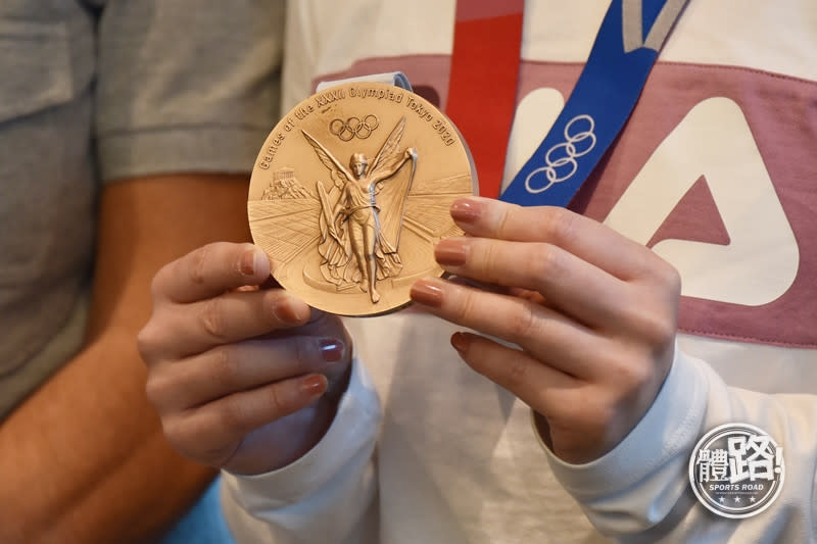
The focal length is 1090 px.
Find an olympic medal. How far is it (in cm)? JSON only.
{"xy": [357, 196], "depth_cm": 39.2}
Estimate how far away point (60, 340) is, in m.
0.551
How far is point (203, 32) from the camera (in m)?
0.528
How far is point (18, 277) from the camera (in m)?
0.519
